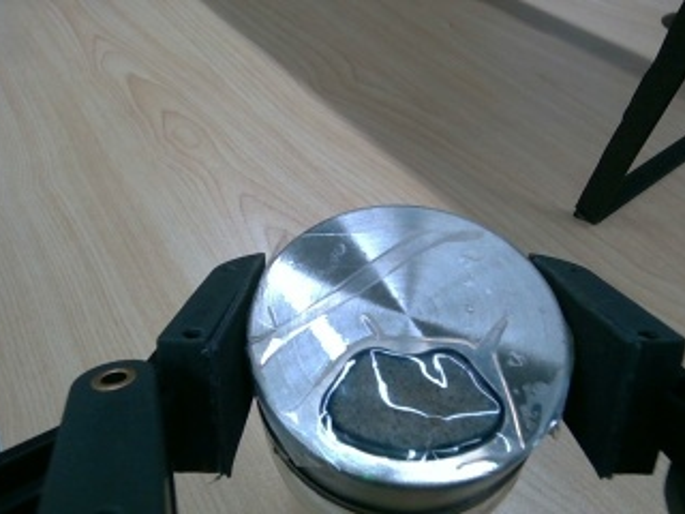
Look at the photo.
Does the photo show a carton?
no

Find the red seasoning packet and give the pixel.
can't see any red seasoning packet

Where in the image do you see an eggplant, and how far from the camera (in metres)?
eggplant not found

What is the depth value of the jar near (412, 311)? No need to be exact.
0.08 m

